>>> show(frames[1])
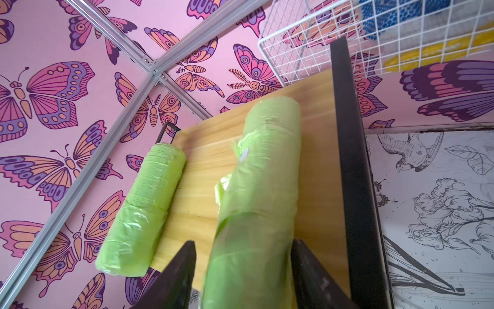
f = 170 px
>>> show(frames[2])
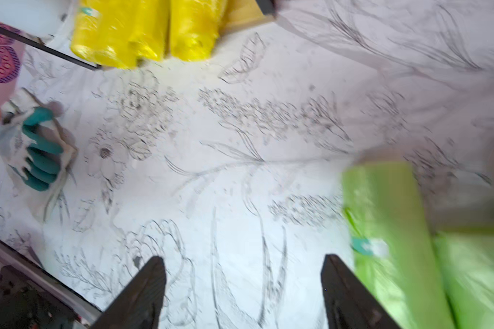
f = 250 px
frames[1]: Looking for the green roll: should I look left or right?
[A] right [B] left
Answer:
[B]
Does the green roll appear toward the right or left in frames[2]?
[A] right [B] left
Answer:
[A]
